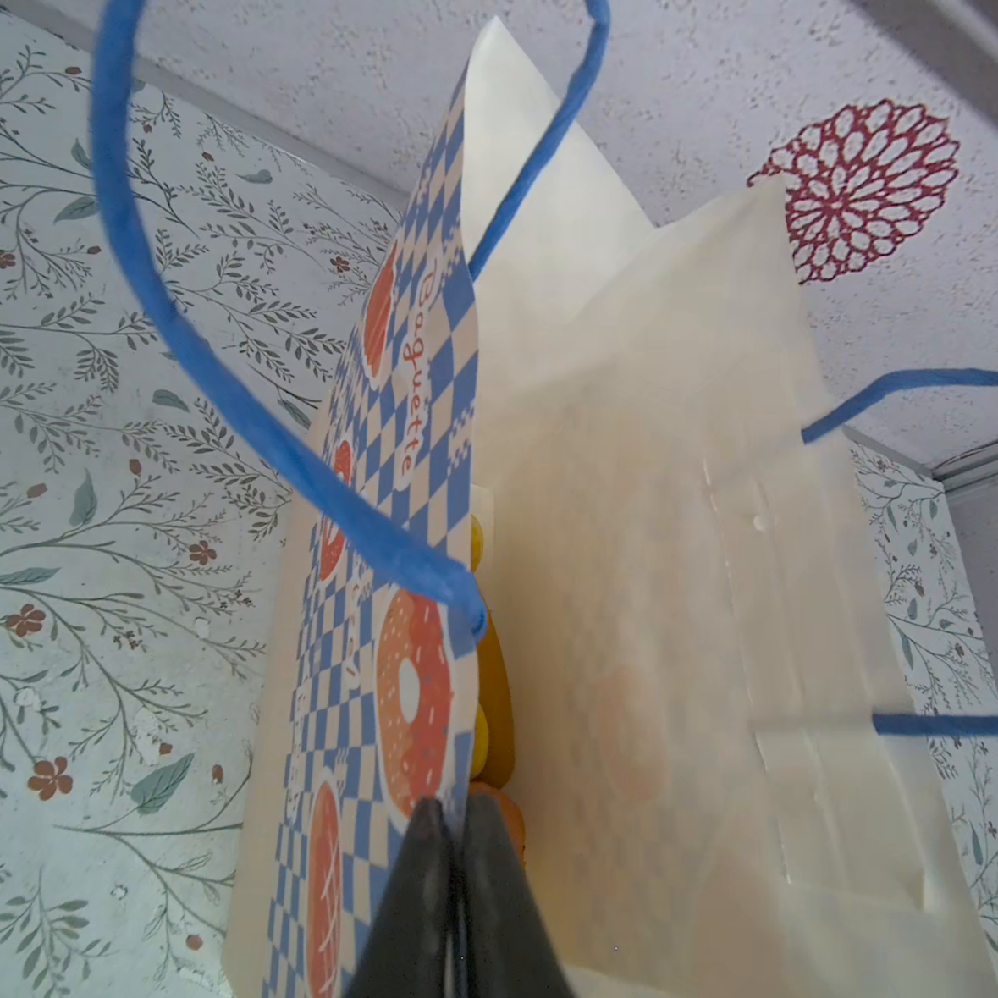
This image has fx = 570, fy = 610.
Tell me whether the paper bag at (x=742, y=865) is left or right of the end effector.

The answer is right.

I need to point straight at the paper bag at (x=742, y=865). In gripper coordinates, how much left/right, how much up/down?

It's 0.084 m to the right and 0.076 m down.

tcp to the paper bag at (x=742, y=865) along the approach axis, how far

Close to 0.042 m.

